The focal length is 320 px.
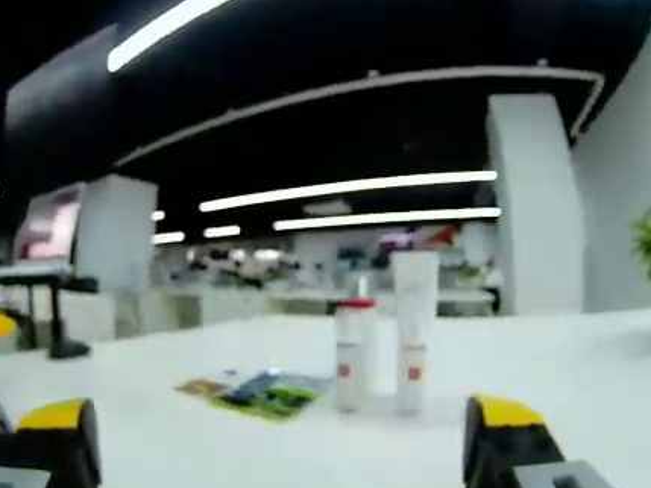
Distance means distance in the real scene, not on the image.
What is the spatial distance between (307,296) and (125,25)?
291.1 cm

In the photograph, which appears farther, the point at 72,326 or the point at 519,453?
the point at 72,326

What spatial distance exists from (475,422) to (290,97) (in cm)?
333.1

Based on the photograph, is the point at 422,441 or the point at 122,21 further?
the point at 122,21

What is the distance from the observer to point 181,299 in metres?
3.400

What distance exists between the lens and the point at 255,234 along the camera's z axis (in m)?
5.440

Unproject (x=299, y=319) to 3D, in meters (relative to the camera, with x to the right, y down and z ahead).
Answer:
(-0.093, 0.278, 1.170)

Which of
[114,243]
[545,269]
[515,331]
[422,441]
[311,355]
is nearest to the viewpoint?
[422,441]

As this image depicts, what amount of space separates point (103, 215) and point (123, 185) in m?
0.607

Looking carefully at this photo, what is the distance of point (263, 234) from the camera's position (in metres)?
5.438

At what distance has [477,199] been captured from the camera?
4759 mm

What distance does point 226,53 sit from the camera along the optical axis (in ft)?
8.256

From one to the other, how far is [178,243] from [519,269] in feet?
17.018

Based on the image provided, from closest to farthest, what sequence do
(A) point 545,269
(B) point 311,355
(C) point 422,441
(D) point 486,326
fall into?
(C) point 422,441
(B) point 311,355
(D) point 486,326
(A) point 545,269

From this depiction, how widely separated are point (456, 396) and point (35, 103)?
1326 mm

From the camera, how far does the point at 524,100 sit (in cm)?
242.5

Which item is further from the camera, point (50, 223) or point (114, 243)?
point (114, 243)

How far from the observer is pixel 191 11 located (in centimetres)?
153.4

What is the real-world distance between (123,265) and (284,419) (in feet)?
14.532

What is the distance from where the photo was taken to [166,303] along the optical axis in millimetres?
3415

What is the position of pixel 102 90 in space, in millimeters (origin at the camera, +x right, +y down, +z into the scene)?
(-568, -424, 629)

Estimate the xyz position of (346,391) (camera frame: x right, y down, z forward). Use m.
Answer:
(0.028, 0.167, 0.339)

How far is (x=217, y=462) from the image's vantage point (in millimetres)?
215
